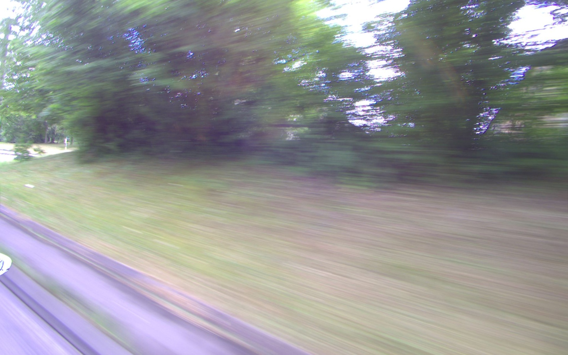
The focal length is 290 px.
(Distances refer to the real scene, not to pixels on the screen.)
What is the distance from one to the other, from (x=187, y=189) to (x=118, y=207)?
1.45 m

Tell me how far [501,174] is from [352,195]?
2.62 m

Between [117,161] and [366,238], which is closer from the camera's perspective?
[366,238]

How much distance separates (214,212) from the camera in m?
5.59

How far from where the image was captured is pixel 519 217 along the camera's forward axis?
4115 millimetres

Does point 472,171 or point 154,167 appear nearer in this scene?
point 472,171

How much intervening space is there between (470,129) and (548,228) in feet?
7.53

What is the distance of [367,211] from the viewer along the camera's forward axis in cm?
492

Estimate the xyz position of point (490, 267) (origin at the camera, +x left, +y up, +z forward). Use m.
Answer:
(-2.38, -0.92, 3.39)

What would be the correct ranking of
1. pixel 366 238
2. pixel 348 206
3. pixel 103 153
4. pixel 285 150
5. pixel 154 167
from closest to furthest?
pixel 366 238 → pixel 348 206 → pixel 285 150 → pixel 154 167 → pixel 103 153

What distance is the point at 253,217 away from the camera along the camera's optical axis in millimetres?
5276

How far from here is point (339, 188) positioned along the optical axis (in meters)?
5.71

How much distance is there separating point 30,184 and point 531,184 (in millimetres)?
12463

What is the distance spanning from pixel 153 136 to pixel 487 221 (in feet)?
36.3

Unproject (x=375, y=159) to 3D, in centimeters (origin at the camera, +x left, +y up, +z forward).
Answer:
(-181, 50, 583)

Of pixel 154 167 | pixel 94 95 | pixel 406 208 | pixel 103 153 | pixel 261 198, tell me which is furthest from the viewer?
pixel 103 153

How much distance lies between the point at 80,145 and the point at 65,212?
5357mm

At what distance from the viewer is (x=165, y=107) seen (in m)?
9.28

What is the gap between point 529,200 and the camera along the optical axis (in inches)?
176

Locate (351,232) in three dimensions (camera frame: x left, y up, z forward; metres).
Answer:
(-1.00, -0.68, 4.42)

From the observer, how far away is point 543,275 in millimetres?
3155

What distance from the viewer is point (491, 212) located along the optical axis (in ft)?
14.2
